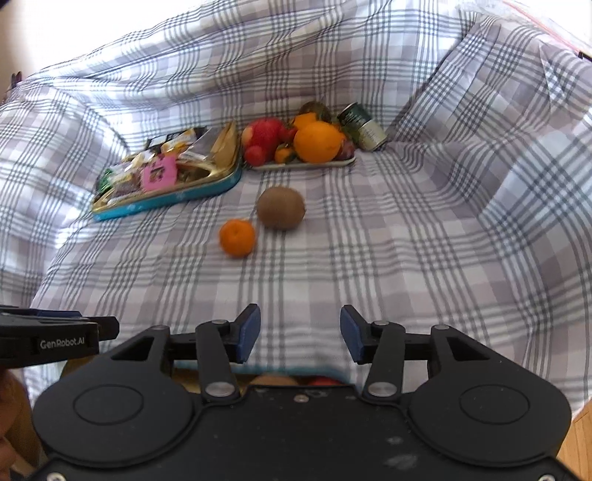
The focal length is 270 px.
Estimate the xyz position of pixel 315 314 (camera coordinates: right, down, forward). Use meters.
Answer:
(0.011, 0.067, 0.252)

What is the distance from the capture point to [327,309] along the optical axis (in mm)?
254

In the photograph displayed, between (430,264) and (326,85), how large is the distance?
389 millimetres

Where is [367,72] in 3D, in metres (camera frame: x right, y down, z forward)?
(0.118, -0.313, 0.430)

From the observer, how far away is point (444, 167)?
0.335 metres

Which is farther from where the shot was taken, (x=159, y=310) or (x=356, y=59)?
(x=356, y=59)

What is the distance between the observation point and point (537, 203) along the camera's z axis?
19.9cm

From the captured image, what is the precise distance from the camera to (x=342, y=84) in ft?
1.524

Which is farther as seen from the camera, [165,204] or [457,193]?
[165,204]

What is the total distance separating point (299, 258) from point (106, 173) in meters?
0.454

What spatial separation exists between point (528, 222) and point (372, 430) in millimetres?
295

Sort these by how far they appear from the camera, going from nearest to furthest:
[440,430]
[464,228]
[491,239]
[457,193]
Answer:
[440,430], [491,239], [464,228], [457,193]

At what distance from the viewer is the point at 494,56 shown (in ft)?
0.800

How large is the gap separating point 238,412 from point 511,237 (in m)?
0.328

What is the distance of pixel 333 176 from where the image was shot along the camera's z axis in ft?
1.344

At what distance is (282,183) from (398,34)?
335mm

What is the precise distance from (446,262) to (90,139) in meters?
0.699

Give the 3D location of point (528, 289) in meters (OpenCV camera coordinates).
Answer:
(0.244, 0.051, 0.222)

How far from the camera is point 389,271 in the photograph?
0.904 feet

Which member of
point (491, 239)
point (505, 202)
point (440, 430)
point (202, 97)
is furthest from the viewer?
point (202, 97)

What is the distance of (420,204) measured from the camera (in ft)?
1.154

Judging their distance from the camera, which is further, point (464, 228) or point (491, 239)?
point (464, 228)

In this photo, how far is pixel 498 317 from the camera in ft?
0.716
